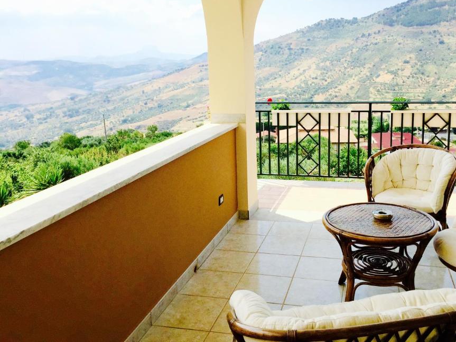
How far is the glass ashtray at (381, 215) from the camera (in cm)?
261.5
